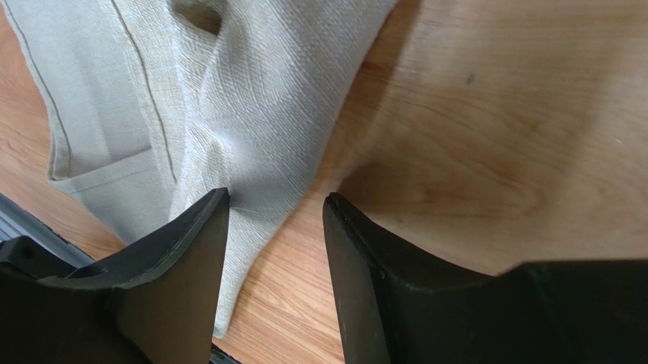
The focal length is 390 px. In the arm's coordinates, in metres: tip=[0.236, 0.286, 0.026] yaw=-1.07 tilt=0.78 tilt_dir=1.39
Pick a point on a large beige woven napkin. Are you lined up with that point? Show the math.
Large beige woven napkin: at (195, 41)
Spot straight below the gripper: (278, 200)
Offset right in the picture ≈ -0.031 m
Offset up in the picture ≈ 0.058 m
Picture right, in the arm's axes = (cos(yaw), sin(yaw)) = (cos(-1.07), sin(-1.07)) = (0.480, -0.877)
Picture up, in the arm's axes = (-sin(yaw), cos(yaw)) = (0.877, 0.480)
Move = offset right · picture right + offset up · picture up = -0.031 · (0.480, -0.877) + 0.058 · (0.877, 0.480) = (0.036, 0.055) m
New position = tip + move = (0.236, 0.286) + (0.036, 0.055) = (0.272, 0.341) m
Distance to move = √(0.036² + 0.055²) = 0.066 m
Lined up (within 0.02 m)? 0.066 ≥ 0.02, so no
